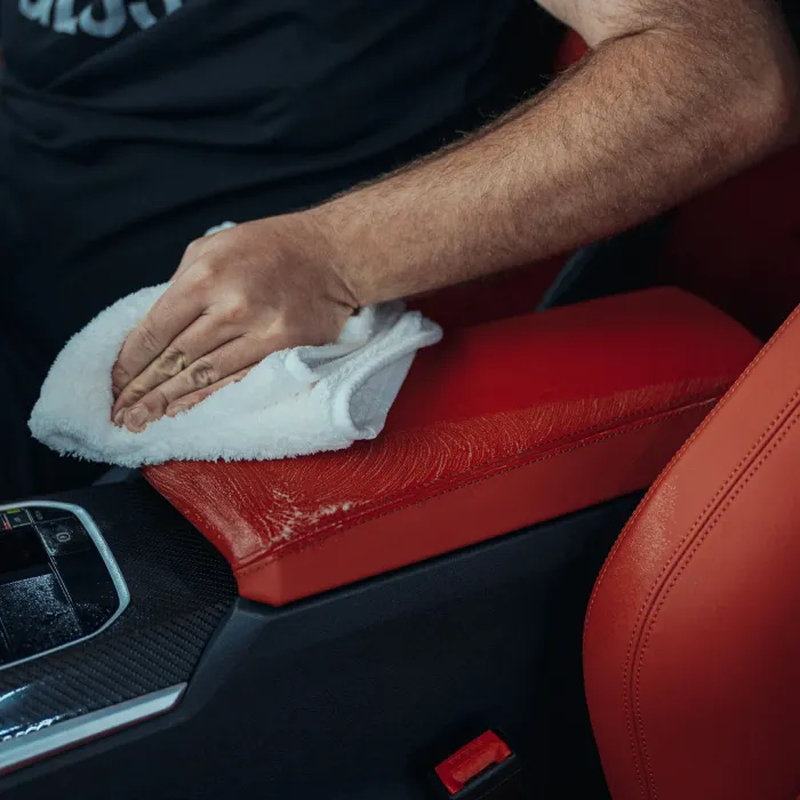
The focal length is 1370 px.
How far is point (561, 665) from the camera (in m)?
0.890
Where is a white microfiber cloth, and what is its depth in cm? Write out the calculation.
Pixel: (241, 408)
Edges: (32, 415), (440, 336)
Size in pixels = √((440 − 32)² + (415 − 336)²) = 416 px
True size ≈ 26.0 cm
Depth = focal length × true size / size in pixels = 1370 × 26.0 / 416 = 85.6 cm
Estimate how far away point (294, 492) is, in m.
0.798
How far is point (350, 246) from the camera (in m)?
0.927
